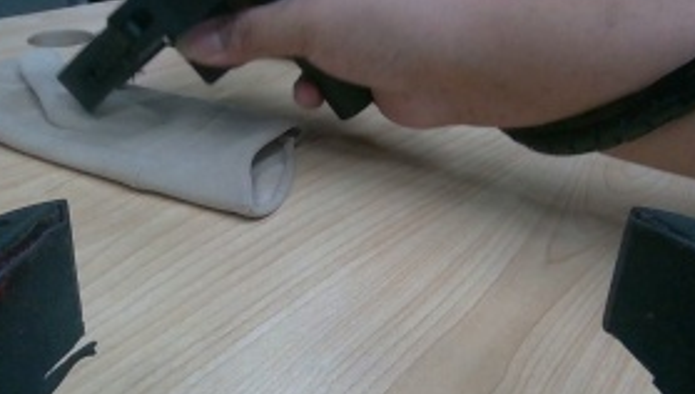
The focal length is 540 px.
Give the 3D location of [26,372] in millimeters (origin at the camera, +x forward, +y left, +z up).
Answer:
(71, 45, -25)

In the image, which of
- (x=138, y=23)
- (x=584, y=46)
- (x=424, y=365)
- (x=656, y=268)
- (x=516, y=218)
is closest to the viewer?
(x=656, y=268)

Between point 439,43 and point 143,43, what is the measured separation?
122 millimetres

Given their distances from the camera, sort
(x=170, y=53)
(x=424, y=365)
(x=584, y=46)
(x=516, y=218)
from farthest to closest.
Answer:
(x=170, y=53) > (x=516, y=218) > (x=584, y=46) > (x=424, y=365)

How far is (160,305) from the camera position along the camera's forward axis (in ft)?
0.589

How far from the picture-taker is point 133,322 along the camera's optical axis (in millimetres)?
171

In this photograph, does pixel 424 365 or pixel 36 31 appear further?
pixel 36 31

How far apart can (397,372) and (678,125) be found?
13.2 cm

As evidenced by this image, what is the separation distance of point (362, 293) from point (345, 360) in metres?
0.032

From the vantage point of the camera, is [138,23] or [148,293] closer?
[148,293]

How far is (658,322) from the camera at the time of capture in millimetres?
85

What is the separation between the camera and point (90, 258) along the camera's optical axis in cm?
19.5

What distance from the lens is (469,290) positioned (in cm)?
20.3

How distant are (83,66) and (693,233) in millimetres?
254

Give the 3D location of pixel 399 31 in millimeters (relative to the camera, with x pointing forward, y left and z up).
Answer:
(218, -20, 66)

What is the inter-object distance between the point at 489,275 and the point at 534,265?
2.1 centimetres

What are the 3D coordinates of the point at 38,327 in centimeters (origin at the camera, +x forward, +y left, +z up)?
(7.3, 4.5, -1.9)

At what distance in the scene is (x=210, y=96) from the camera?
13.08 inches

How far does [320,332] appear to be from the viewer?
0.177 m

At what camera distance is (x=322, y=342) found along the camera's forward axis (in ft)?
0.571

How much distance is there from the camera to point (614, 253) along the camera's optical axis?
231mm

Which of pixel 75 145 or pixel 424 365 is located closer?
pixel 424 365
